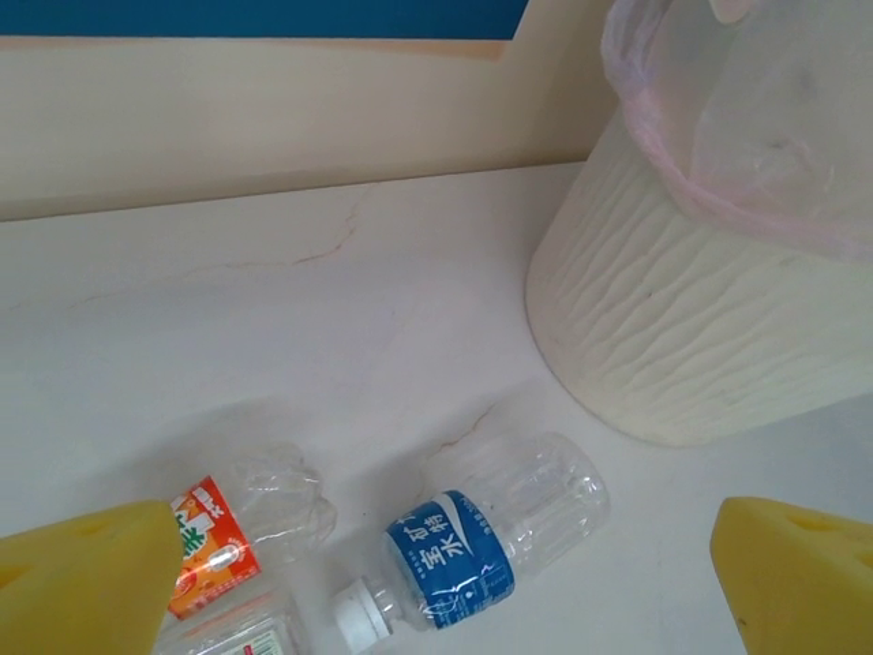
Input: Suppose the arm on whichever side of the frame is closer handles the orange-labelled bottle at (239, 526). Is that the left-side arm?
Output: Yes
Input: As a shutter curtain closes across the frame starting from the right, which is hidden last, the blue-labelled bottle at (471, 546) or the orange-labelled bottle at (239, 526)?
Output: The orange-labelled bottle
